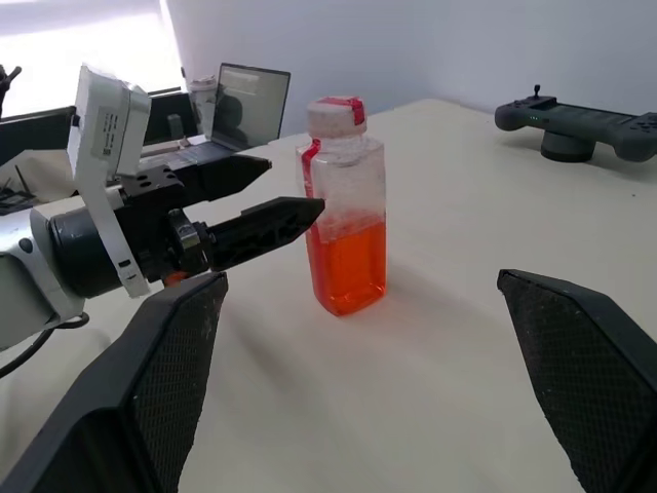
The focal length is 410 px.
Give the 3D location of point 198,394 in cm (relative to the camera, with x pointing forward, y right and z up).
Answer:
(8.1, -2.5, -3.0)

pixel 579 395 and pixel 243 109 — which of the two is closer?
pixel 579 395

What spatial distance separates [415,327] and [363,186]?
0.12 metres

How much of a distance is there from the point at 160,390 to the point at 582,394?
72mm

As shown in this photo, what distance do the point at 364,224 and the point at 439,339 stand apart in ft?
0.33

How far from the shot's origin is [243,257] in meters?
0.22

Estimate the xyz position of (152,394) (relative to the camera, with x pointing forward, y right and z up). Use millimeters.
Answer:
(63, -27, -23)

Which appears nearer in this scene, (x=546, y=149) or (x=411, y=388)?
(x=411, y=388)

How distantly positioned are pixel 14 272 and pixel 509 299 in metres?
0.20

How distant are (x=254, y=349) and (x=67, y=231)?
15.4 cm

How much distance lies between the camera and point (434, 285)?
34.5 cm

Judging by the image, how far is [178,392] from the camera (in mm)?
71

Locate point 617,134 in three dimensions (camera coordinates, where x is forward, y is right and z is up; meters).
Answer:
(0.453, 0.332, 0.128)

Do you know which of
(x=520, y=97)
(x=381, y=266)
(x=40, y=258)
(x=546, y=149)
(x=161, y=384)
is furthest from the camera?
(x=520, y=97)

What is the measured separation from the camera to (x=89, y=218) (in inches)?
7.91

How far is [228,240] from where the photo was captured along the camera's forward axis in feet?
0.69

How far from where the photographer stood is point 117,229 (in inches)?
7.35

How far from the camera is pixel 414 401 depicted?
0.25 metres

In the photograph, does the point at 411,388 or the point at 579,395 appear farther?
the point at 411,388

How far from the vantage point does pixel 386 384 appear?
26.5 cm

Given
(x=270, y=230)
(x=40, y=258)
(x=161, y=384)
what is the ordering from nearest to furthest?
(x=161, y=384) < (x=40, y=258) < (x=270, y=230)

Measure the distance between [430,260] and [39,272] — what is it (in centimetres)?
29.8

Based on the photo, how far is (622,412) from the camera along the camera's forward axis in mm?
62
